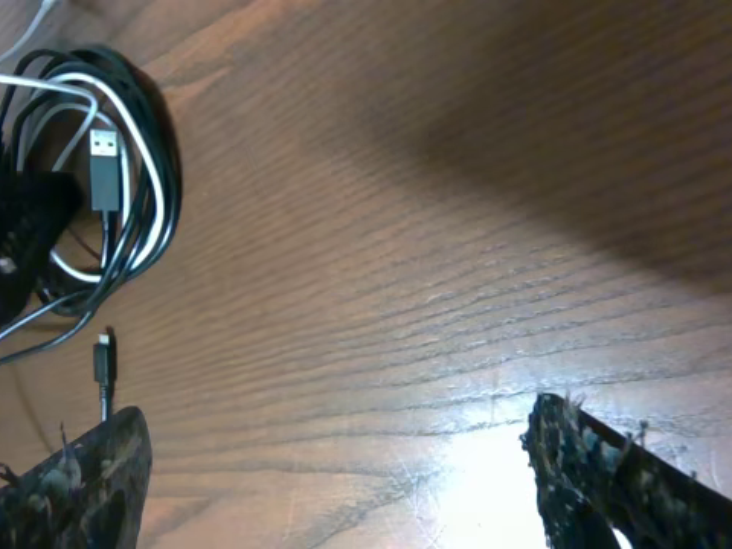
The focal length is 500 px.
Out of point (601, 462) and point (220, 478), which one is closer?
point (601, 462)

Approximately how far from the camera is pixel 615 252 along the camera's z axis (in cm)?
15.4

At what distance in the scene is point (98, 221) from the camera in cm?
24.8

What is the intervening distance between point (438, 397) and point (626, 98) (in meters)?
0.112

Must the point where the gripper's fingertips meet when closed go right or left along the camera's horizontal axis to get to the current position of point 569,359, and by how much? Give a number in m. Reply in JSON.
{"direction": "right", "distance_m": 0.072}

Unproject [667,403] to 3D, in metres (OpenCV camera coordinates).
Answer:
(0.088, 0.038, 0.152)

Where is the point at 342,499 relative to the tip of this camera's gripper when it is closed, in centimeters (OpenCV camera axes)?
(-0.2, 5.7, 10.7)

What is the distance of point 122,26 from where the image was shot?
0.230m

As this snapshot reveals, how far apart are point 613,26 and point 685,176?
0.158 feet

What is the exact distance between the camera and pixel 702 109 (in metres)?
0.142

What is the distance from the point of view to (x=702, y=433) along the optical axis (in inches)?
5.88

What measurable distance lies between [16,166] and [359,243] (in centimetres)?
20.6

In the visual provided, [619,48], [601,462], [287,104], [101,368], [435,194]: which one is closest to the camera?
[601,462]

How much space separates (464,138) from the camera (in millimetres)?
169

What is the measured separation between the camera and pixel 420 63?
0.567ft

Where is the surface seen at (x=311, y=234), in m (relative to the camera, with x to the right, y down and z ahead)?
(-0.022, -0.016, 0.197)

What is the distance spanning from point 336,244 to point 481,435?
0.284 ft

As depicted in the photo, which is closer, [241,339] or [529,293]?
[529,293]

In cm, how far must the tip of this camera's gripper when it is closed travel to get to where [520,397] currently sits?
9.5

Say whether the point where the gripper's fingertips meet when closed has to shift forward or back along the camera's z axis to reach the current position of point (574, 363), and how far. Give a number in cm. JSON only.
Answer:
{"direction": "forward", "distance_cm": 6.7}

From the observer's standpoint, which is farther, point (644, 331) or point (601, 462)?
point (644, 331)

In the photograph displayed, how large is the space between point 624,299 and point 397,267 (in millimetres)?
73

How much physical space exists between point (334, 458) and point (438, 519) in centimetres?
4.6

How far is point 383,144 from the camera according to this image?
0.181 meters

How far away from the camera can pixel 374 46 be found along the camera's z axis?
0.587 feet

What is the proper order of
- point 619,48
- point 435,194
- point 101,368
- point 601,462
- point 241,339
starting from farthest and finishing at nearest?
point 101,368
point 241,339
point 435,194
point 619,48
point 601,462

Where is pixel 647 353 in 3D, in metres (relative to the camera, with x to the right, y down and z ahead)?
(0.083, 0.023, 0.153)
